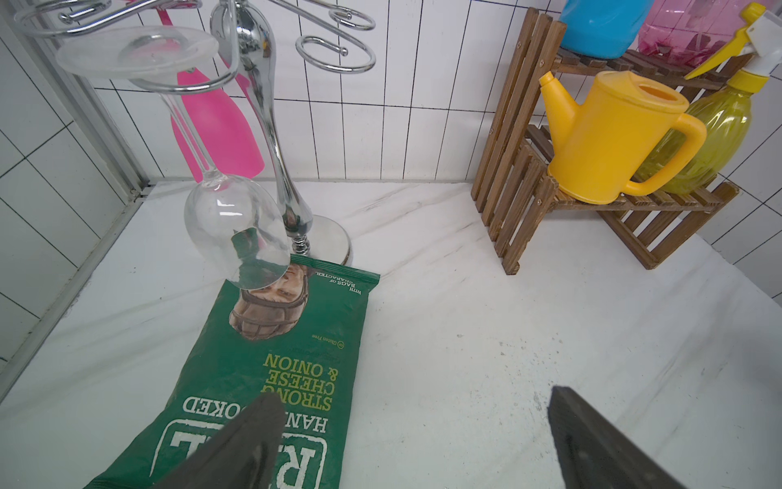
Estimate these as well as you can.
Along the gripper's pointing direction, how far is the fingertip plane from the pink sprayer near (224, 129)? Still 0.28 m.
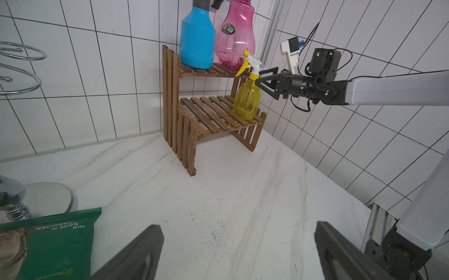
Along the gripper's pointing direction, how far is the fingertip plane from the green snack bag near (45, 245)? Still 0.09 m.
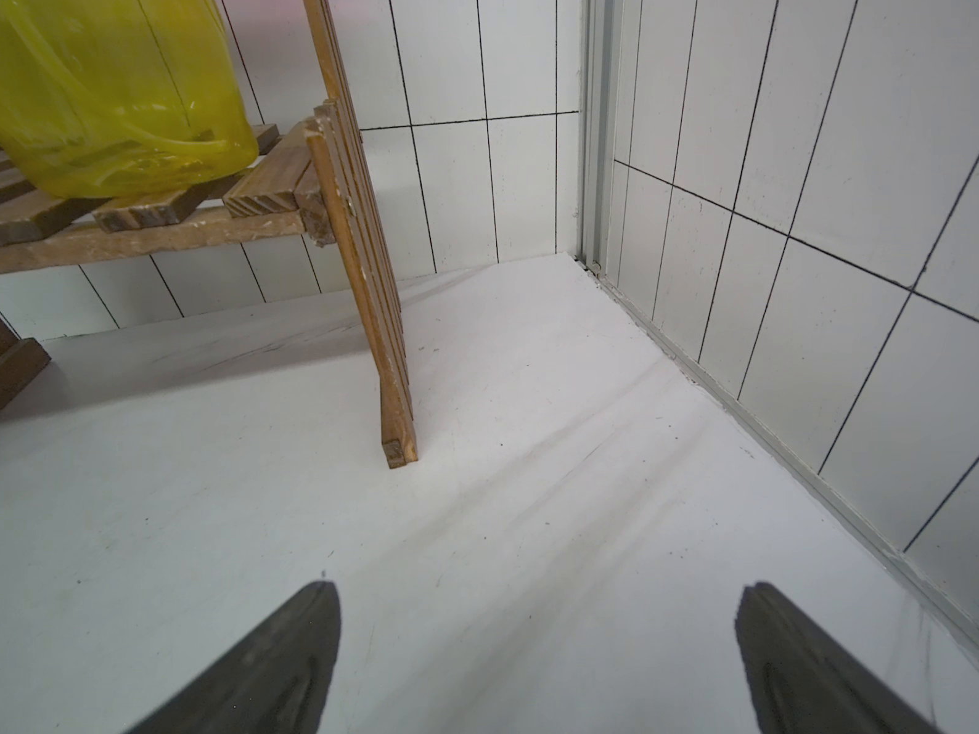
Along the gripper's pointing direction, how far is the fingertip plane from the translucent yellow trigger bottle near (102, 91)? Still 0.11 m.
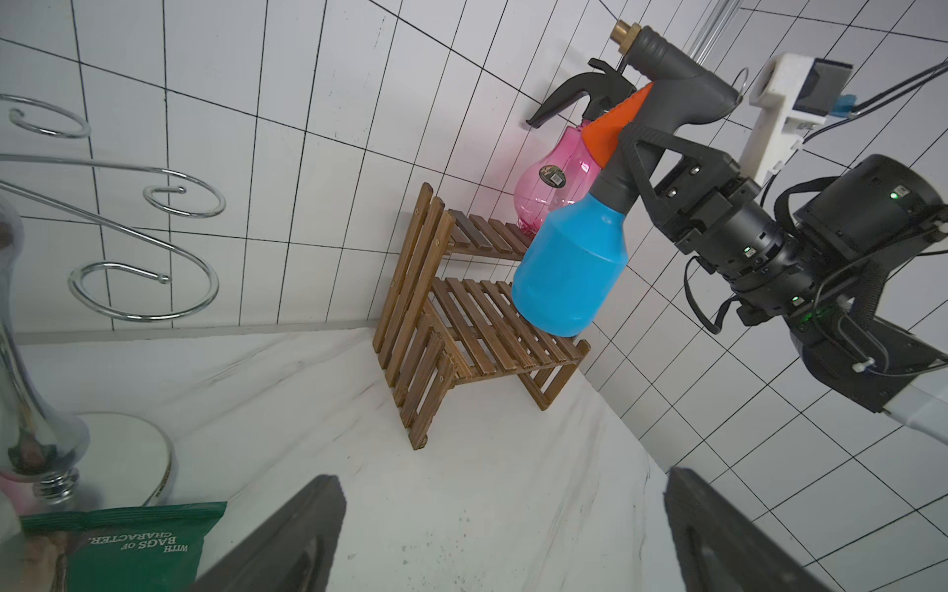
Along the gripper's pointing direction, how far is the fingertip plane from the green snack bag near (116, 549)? Still 0.08 m.
